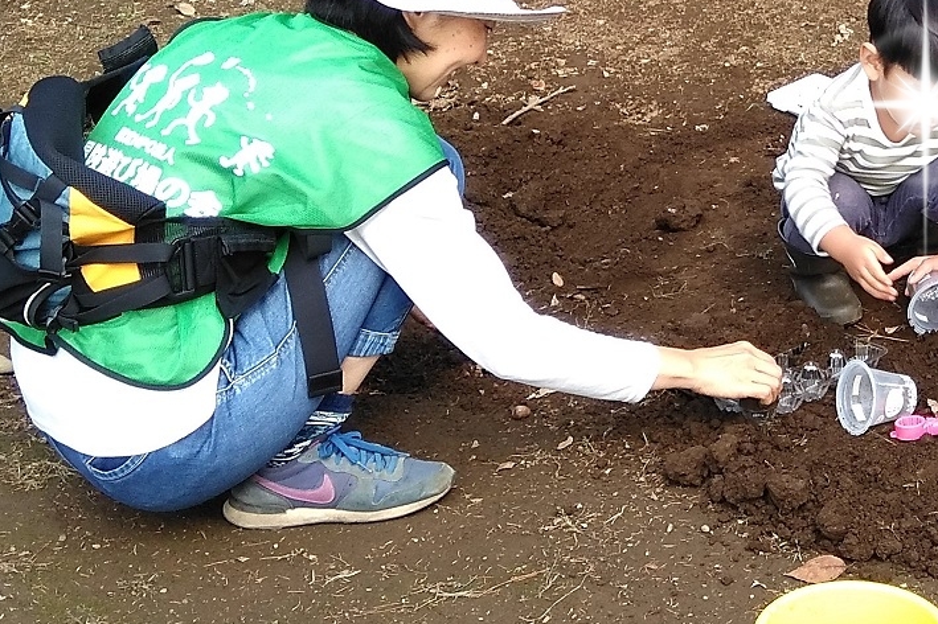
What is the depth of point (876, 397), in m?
2.94
